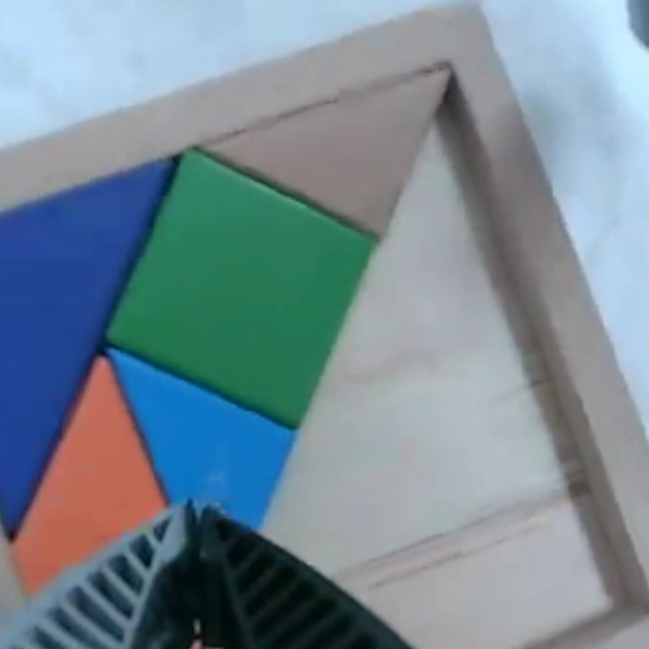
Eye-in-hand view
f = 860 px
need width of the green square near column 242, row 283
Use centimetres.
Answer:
approx. 3.6 centimetres
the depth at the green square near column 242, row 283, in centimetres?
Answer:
approx. 14.9 centimetres
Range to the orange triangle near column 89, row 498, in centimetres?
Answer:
approx. 14.3 centimetres
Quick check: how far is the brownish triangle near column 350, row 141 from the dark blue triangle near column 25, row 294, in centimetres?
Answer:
approx. 6.3 centimetres
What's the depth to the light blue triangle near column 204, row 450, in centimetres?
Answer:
approx. 14.6 centimetres
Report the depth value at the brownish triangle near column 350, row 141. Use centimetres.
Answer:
approx. 15.4 centimetres
